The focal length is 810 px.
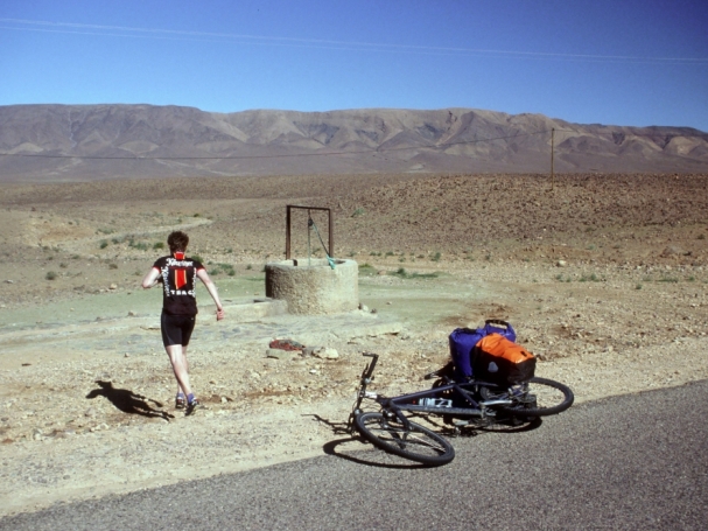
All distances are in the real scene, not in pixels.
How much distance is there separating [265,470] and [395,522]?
1.19 meters

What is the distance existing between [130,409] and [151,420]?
24.3 inches

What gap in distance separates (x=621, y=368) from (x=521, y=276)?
36.9 feet

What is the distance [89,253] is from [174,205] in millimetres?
28515

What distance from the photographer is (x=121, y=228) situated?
38.2 meters

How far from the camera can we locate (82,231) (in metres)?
34.5

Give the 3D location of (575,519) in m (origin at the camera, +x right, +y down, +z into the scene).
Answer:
(1.25, 1.43, 4.56)

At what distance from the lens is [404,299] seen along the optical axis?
14.6 metres

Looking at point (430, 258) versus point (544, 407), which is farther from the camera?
point (430, 258)

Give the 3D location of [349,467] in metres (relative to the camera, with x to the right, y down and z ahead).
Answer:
(-0.03, 1.36, 5.44)

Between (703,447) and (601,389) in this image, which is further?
(601,389)

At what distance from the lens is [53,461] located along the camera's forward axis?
5.68 meters

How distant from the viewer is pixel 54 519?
4.63 meters

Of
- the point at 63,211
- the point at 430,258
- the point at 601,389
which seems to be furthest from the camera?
the point at 63,211

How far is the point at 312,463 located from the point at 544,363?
4.19 m

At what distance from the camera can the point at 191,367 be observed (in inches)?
351

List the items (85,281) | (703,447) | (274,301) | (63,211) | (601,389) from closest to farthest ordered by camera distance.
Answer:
(703,447)
(601,389)
(274,301)
(85,281)
(63,211)

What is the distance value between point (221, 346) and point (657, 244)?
19076 mm

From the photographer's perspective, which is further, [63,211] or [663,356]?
[63,211]

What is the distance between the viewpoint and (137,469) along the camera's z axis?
5.48 metres

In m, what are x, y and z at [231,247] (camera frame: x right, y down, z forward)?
(-4.61, -0.66, 30.41)

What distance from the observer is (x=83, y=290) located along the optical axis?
1658cm

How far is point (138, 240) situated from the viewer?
3163 centimetres
